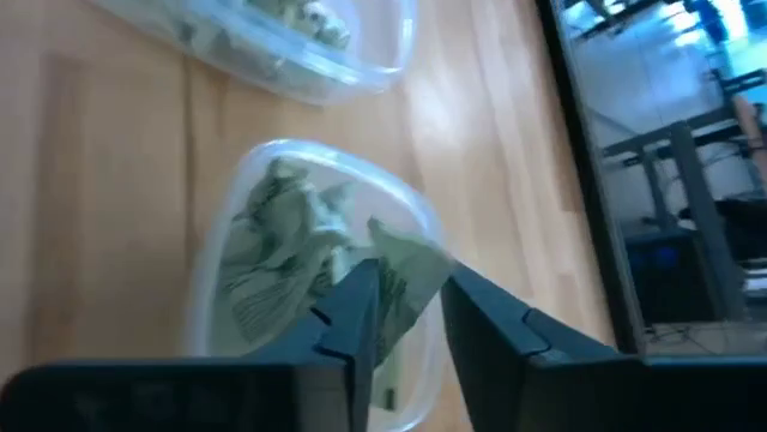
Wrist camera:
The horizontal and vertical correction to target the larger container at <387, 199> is 9 millimetres left and 10 millimetres up.
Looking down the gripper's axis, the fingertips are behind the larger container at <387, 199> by 40 millimetres.
